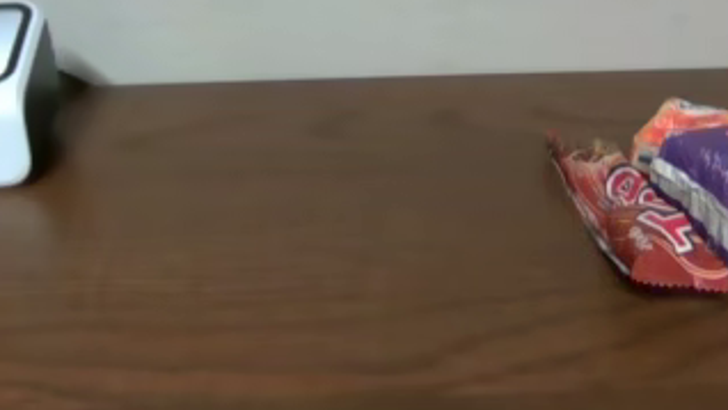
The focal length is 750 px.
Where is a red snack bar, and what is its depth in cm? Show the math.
Location: (642, 230)
Opposite edges: (604, 251), (658, 198)
Apparent size = sqrt((658 - 604)^2 + (251 - 198)^2) = 76 px
Physical size ≈ 4.1 cm
Depth = focal length * physical size / apparent size = 750 * 4.1 / 76 = 40.5 cm
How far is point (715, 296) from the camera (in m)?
0.376
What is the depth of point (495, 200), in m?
0.456
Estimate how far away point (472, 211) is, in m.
0.447
